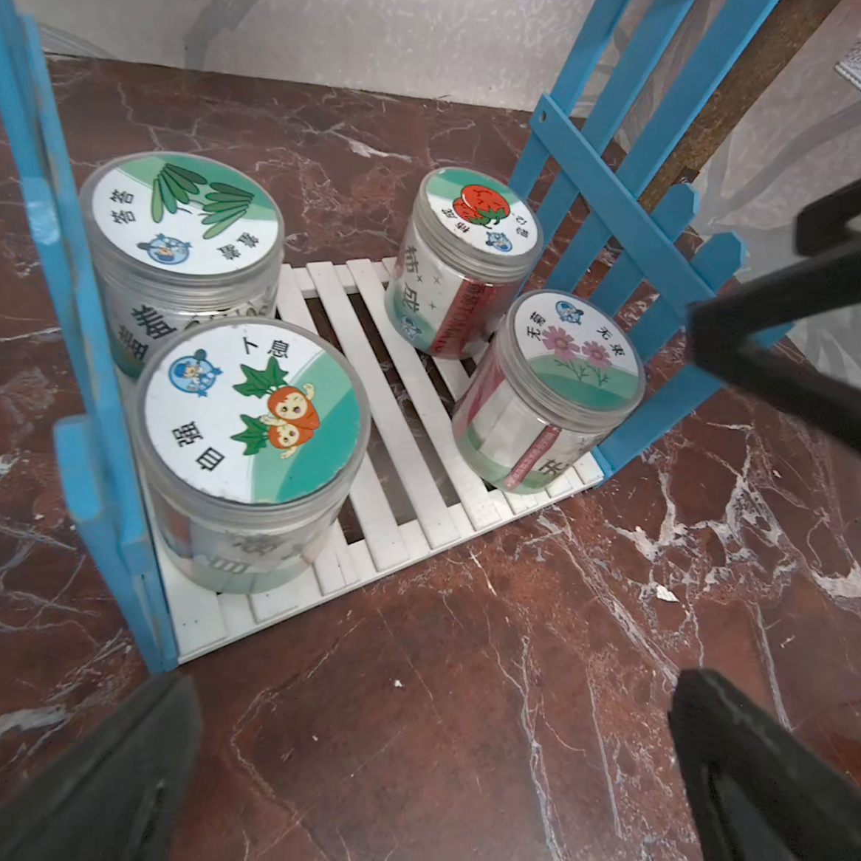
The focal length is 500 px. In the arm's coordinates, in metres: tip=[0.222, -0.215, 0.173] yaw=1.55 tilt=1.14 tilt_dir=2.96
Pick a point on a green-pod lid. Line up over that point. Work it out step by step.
Green-pod lid: pixel (182, 213)
Going straight down, the gripper lands at: (307, 763)
Error right in the image ~ -0.100 m
Error up in the image ~ 0.184 m
Image right, in the arm's axes = (cos(yaw), sin(yaw)) = (cos(1.55), sin(1.55)) = (0.021, 1.000)
Image up, in the arm's axes = (-sin(yaw), cos(yaw)) = (-1.000, 0.021)
Move = error right * image right + error up * image up = -0.100 * (0.021, 1.000) + 0.184 * (-1.000, 0.021) = (-0.186, -0.096) m
Target = tip + move = (0.222, -0.215) + (-0.186, -0.096) = (0.036, -0.311) m
Length of the move = sqrt((-0.186)**2 + (-0.096)**2) = 0.209 m
Lined up before the move (within 0.02 m)? 0.209 >= 0.02, so no
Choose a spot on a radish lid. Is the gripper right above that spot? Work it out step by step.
Radish lid: pixel (253, 411)
Going straight down, the gripper lands at: (307, 763)
Error right in the image ~ -0.050 m
Error up in the image ~ 0.094 m
Image right, in the arm's axes = (cos(yaw), sin(yaw)) = (cos(1.55), sin(1.55)) = (0.021, 1.000)
Image up, in the arm's axes = (-sin(yaw), cos(yaw)) = (-1.000, 0.021)
Move = error right * image right + error up * image up = -0.050 * (0.021, 1.000) + 0.094 * (-1.000, 0.021) = (-0.095, -0.048) m
Target = tip + move = (0.222, -0.215) + (-0.095, -0.048) = (0.127, -0.263) m
Length of the move = sqrt((-0.095)**2 + (-0.048)**2) = 0.106 m
Lined up (within 0.02 m)? 0.106 >= 0.02, so no
